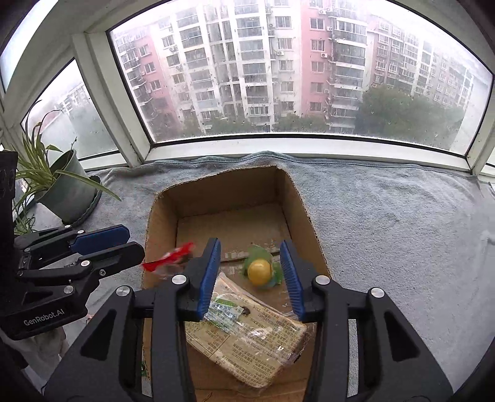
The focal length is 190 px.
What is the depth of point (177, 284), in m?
0.072
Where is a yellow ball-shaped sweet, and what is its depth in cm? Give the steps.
Position in the image: (260, 268)
Opposite edges: (247, 272), (272, 272)
Size in pixels = 272 − 247 = 25 px
True size ≈ 2.6 cm
Distance from the camera = focal length × true size / size in pixels = 190 × 2.6 / 25 = 19.8 cm
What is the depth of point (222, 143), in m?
0.353
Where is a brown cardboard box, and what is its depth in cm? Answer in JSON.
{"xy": [243, 207], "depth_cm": 27.1}
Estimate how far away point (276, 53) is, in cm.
22.7
